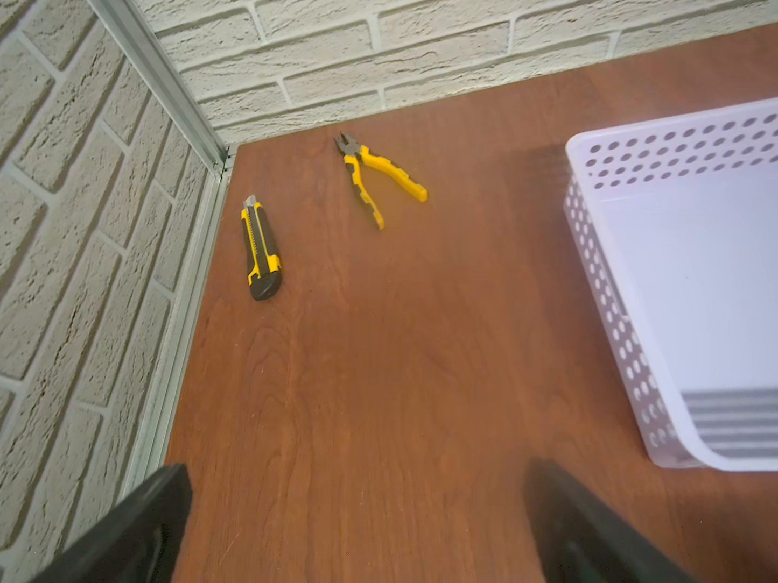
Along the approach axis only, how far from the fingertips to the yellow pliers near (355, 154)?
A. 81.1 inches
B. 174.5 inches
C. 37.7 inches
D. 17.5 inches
D. 17.5 inches
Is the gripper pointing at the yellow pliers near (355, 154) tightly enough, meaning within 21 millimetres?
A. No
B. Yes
B. Yes
